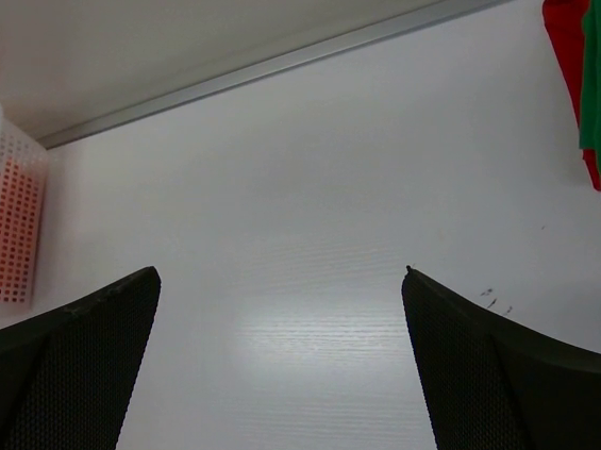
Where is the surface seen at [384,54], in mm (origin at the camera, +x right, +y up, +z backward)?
(94, 190, -466)

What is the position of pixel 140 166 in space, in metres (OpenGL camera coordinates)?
(-0.229, 0.084, -0.593)

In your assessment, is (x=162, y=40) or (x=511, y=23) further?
(x=162, y=40)

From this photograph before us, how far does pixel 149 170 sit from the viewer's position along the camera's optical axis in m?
0.583

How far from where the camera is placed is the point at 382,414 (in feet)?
1.269

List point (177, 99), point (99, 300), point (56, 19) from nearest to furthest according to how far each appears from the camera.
point (99, 300) → point (56, 19) → point (177, 99)

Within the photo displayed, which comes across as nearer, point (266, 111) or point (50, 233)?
point (266, 111)

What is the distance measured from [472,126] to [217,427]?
0.414 m

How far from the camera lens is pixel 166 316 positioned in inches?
20.32

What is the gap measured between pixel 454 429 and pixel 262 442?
380 millimetres

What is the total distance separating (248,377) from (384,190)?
24.7 cm

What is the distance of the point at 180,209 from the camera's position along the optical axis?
54.4 centimetres

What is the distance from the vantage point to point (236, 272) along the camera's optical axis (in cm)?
48.6

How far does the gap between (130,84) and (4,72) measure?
0.158 m

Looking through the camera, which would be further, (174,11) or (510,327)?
(174,11)

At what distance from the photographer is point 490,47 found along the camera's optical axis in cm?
41.6

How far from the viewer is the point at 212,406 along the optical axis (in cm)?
46.3

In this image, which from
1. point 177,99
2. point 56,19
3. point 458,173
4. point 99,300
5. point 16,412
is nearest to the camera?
point 16,412

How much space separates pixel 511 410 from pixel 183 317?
47.3 cm

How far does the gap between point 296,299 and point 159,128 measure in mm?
329

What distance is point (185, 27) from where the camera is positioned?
19.27 inches

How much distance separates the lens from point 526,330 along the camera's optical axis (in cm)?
9.2

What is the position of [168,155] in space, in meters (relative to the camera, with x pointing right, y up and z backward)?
(-0.182, 0.095, -0.573)
